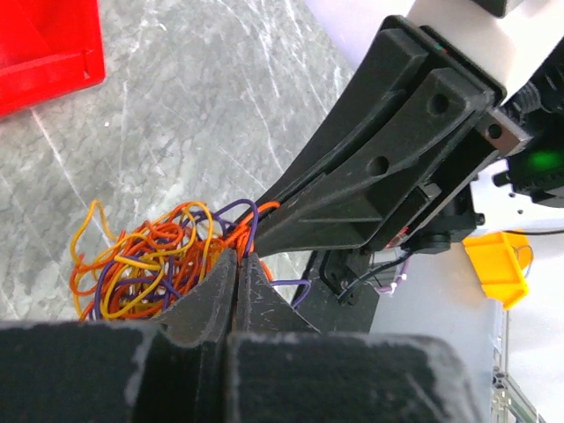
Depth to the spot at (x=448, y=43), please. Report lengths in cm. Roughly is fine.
about 16 centimeters
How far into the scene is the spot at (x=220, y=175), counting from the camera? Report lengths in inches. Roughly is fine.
about 15 inches
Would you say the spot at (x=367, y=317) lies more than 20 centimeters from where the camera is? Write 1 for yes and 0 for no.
1
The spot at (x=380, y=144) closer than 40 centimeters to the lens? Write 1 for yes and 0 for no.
1
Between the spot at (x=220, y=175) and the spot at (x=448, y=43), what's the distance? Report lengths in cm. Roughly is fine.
about 25 centimeters
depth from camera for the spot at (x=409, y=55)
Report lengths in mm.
about 156 millimeters
